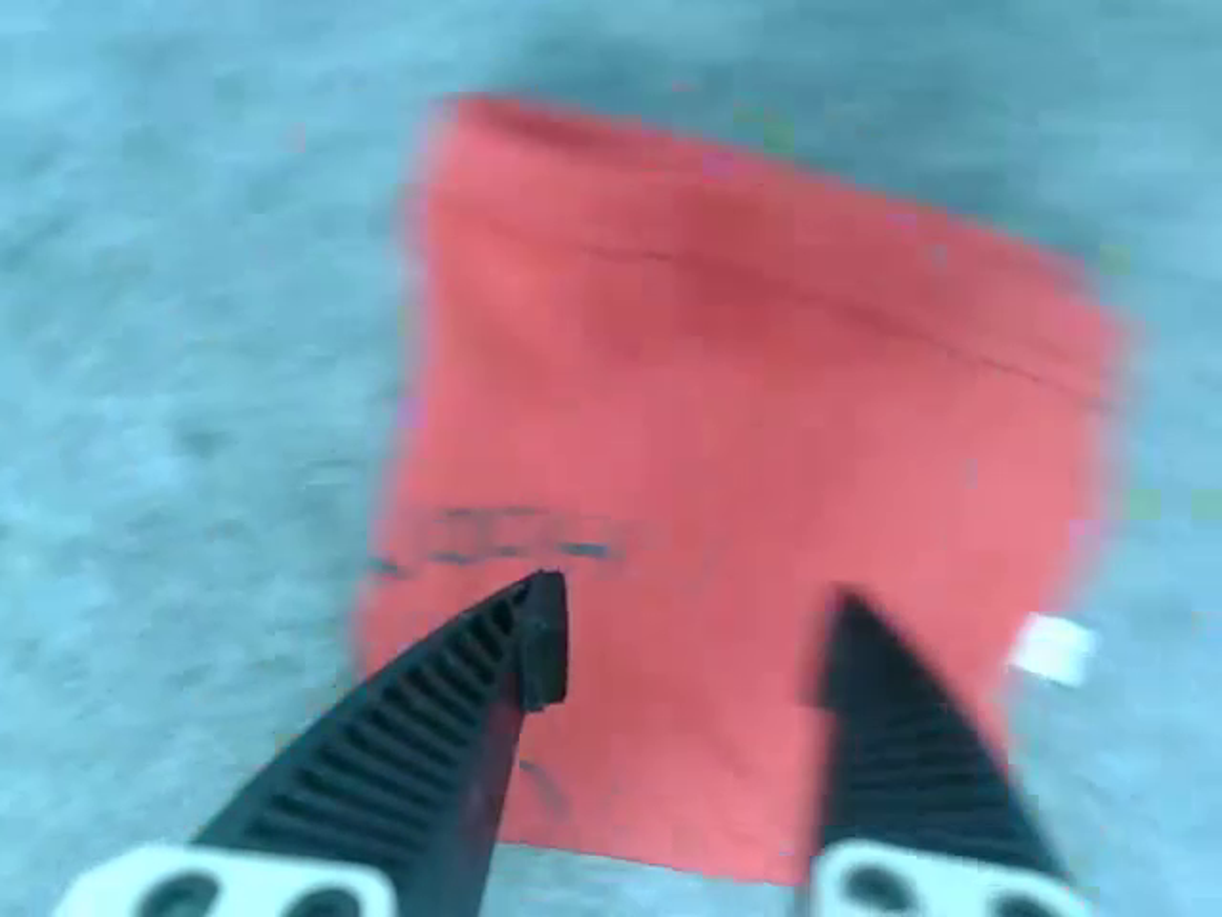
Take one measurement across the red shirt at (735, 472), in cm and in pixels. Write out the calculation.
Physical span ≈ 16.3 cm
Edge pixels: (673, 865), (785, 167)
Apparent span = √((785 − 673)² + (865 − 167)²) = 707 px
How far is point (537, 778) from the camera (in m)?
0.202
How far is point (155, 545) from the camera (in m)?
0.197
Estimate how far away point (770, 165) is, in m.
0.180
